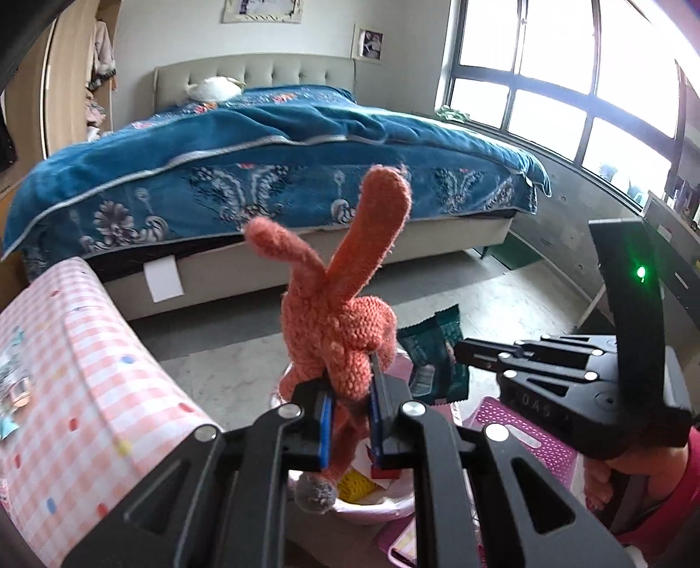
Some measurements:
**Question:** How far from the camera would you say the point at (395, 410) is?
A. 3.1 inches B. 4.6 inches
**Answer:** A

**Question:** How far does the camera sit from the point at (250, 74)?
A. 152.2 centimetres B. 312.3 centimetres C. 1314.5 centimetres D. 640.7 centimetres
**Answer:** A

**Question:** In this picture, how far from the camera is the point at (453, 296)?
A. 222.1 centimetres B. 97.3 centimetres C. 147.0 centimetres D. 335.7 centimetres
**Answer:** B

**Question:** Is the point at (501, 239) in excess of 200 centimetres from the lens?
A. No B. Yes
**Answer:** A

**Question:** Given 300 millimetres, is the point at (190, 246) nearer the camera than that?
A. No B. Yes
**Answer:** A

